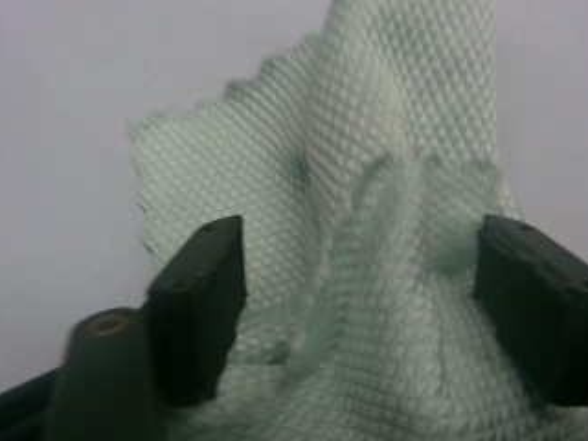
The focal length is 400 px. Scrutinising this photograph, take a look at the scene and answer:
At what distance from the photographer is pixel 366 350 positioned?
8.5cm

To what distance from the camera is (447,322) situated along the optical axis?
86 mm

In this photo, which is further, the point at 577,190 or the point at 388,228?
the point at 577,190

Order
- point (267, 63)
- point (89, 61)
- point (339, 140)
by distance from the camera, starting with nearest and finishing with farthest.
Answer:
point (339, 140) → point (267, 63) → point (89, 61)

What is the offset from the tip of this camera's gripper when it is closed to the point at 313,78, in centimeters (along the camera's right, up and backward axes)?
(-1.2, 4.6, 0.0)

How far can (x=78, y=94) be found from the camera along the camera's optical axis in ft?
0.462

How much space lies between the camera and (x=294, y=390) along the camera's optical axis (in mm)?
89

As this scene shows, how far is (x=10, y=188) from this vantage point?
128 millimetres

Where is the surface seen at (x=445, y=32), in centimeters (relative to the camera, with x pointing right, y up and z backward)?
(3.9, 4.8, -9.8)

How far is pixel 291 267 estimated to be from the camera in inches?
3.96

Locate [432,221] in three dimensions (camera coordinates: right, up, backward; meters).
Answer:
(0.034, 0.000, -0.094)

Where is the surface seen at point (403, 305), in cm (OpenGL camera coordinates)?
(2.4, -1.8, -8.4)

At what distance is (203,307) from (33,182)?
9.3 cm

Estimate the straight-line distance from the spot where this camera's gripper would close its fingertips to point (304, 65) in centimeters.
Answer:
5.5

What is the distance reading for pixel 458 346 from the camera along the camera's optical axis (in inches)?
3.26

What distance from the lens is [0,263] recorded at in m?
0.119

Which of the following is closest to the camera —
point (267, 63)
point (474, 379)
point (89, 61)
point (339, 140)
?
point (474, 379)

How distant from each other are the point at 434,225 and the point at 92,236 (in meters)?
0.097

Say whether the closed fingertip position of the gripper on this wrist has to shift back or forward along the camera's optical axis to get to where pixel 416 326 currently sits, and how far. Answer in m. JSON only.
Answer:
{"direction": "back", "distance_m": 0.029}

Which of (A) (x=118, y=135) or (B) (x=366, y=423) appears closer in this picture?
(B) (x=366, y=423)

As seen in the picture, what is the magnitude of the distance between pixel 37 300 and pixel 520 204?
0.485ft

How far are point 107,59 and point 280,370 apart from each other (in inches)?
4.87

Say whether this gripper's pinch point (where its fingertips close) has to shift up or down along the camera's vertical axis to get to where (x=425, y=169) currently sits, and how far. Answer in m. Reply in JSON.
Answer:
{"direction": "up", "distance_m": 0.019}

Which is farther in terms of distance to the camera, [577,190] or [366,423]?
[577,190]

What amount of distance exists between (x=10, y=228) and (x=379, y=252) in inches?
4.23

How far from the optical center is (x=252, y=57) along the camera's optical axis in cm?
14.8
